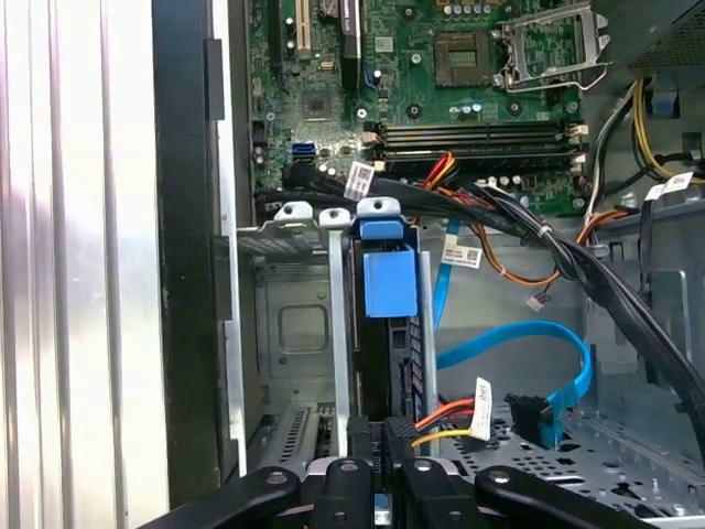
Q1. Identify the one closer to the camera: the silver cage at (x=289, y=331) or the disk at (x=381, y=365).
A1. the disk

Q2. What's the z-distance of the spot at (x=511, y=384) from the camera?
A2. 13.2 inches

Q3. Estimate how far from the lens the spot at (x=180, y=155) is.
A3. 6.3 inches

Q4. From where the camera sits, does the spot at (x=609, y=432) lie nearer than the spot at (x=126, y=335)? (Y/N)
A4. Y

Q5. Give the depth of the spot at (x=139, y=90) relative to the camera.
A5. 13.2 inches

Q6. How long would a straight line from the silver cage at (x=289, y=331) to the disk at (x=381, y=365) be?
A6. 6.3 inches

Q7. In this photo, does the spot at (x=198, y=184) lie less than 3 inches from the point the shot was taken from? (Y/N)
A7. N

